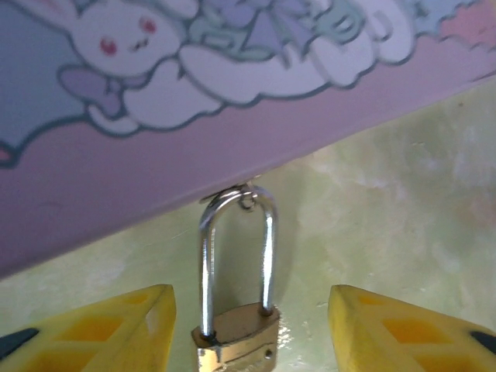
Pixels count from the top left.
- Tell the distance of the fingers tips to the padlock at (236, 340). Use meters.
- 0.018 m.
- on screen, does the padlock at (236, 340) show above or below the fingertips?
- Below.
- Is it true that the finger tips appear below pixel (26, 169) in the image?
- Yes.
